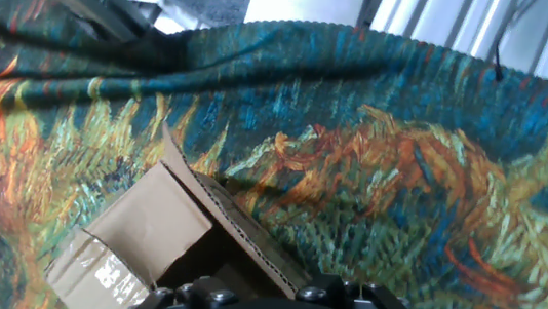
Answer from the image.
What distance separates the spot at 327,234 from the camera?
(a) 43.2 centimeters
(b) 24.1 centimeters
a
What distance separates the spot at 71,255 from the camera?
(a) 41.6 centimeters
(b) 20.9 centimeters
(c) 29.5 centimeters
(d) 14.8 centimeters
c
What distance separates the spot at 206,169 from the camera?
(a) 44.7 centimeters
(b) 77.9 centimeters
a
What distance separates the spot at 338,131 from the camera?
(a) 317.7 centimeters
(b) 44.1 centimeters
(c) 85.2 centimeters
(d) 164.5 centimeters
b
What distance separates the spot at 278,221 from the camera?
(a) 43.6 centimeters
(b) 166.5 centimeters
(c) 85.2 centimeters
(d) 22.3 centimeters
a
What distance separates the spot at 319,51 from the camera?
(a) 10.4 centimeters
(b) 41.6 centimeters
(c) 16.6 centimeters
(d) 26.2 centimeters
b
